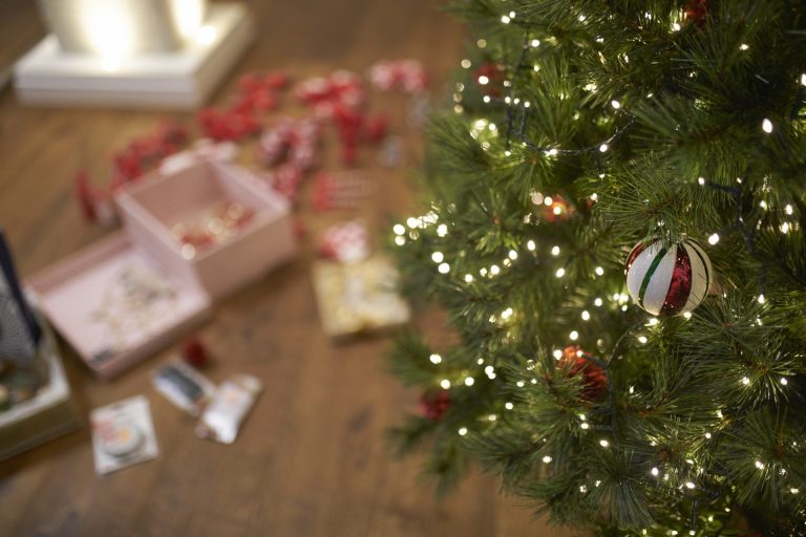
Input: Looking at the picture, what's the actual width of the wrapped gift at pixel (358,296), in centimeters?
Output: 14.2cm
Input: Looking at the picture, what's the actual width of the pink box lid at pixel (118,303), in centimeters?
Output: 27.7cm
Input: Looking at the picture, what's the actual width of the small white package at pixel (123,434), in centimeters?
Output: 10.6cm
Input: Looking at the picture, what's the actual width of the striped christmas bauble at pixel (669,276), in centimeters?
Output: 8.2cm
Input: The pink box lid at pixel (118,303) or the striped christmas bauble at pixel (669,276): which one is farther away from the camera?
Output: The pink box lid
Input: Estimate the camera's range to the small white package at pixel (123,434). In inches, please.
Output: 60.0in
